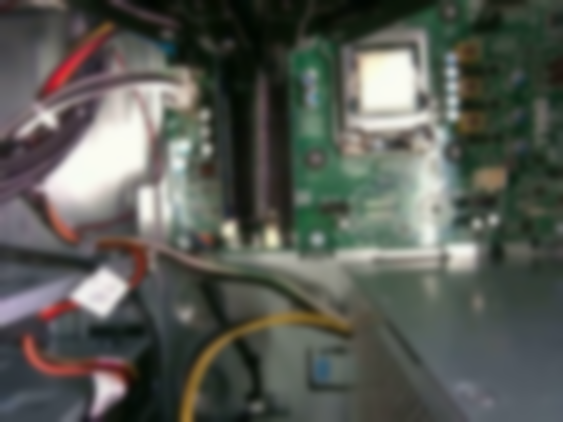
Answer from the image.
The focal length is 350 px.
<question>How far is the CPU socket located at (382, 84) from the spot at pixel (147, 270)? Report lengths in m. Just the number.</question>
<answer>0.152</answer>
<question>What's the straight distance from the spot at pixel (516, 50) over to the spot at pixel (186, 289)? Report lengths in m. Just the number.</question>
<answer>0.226</answer>
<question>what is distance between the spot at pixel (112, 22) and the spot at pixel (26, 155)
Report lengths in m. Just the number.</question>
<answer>0.077</answer>
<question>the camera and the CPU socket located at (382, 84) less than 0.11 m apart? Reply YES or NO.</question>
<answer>NO.</answer>
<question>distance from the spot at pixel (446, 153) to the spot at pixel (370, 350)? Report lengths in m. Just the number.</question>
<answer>0.116</answer>
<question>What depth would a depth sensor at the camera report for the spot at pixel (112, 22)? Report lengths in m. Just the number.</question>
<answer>0.091</answer>
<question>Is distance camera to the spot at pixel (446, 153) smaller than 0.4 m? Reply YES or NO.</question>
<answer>YES.</answer>
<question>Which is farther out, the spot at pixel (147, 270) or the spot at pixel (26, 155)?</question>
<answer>spot at pixel (147, 270)</answer>
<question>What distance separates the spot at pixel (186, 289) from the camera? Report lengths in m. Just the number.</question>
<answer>0.204</answer>
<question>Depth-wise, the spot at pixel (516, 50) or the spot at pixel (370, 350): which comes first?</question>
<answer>spot at pixel (370, 350)</answer>
